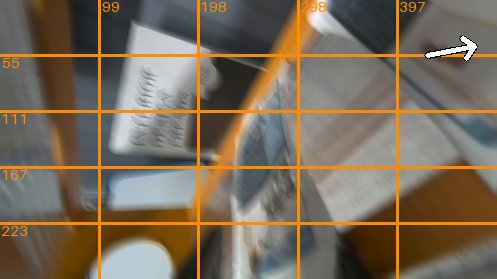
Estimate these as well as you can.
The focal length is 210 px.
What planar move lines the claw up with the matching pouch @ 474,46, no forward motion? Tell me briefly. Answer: Shift 2 inches right and 3 inches up.
